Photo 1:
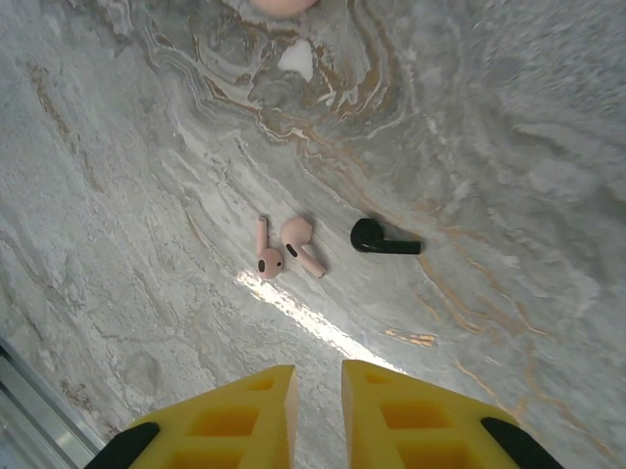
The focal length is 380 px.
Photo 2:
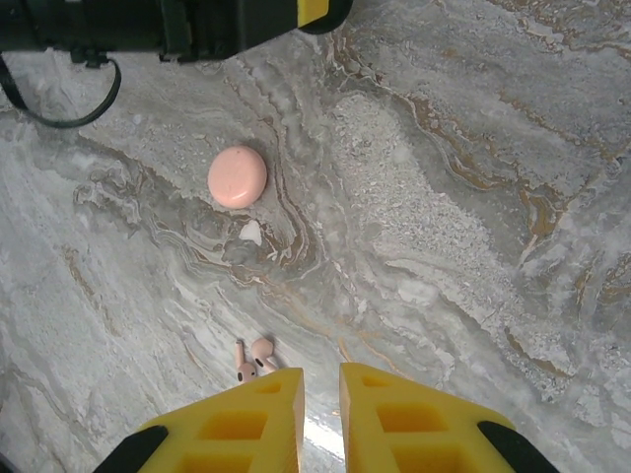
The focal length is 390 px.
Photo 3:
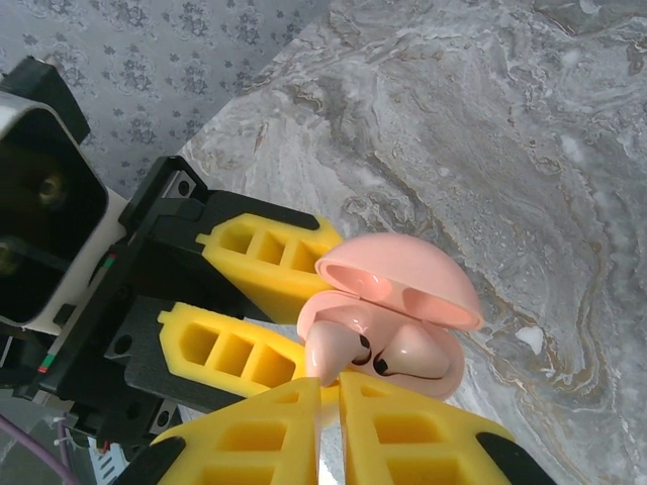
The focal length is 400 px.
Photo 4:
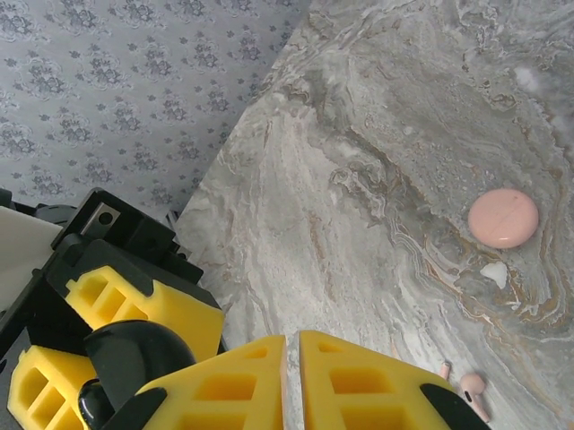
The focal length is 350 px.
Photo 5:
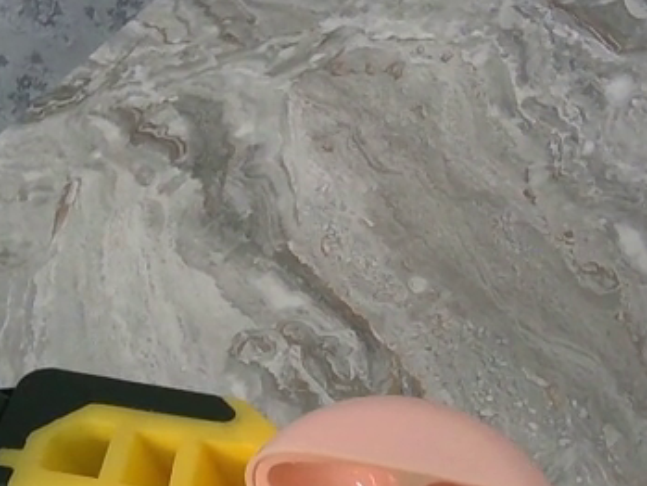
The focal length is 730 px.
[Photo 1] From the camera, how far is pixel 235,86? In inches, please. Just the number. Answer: 8.3
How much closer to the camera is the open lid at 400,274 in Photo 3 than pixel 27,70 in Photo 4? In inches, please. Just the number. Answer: 17.3
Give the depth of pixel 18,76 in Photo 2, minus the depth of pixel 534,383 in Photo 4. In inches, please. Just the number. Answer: 8.8
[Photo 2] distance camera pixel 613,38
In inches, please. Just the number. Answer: 8.6
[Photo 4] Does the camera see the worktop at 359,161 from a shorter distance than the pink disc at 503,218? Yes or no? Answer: No.
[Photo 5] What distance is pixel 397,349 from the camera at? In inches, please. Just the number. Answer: 15.2
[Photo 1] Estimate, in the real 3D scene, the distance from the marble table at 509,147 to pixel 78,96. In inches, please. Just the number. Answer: 10.8
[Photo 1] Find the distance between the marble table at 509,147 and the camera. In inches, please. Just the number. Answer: 6.2
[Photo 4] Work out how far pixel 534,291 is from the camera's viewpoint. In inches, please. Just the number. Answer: 10.3
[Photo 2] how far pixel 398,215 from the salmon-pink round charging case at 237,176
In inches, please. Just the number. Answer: 4.8
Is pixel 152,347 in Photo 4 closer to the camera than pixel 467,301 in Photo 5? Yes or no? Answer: Yes.
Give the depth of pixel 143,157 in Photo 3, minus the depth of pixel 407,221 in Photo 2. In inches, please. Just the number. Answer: 15.6
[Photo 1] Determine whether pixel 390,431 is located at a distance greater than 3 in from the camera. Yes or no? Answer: No.
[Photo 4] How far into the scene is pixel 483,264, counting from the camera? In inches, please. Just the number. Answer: 11.5
